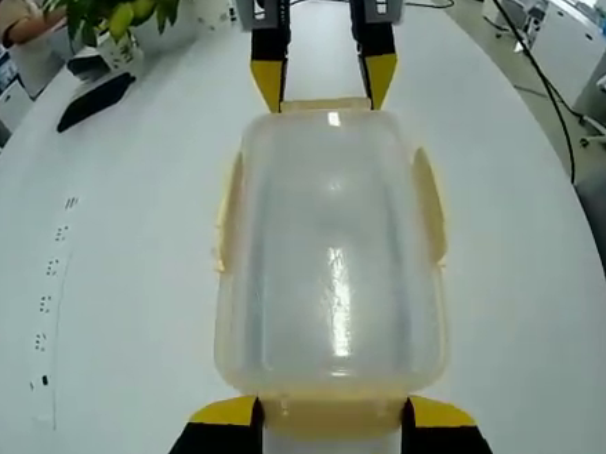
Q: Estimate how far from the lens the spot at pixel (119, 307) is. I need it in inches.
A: ~8.3 in
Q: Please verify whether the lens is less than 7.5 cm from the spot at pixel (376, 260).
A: No
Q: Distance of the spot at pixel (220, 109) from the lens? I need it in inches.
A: ~12.5 in
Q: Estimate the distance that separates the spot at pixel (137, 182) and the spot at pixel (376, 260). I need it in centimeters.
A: ~25.4 cm
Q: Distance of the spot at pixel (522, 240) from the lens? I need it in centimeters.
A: ~20.3 cm
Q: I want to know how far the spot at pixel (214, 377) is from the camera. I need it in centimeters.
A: ~17.8 cm
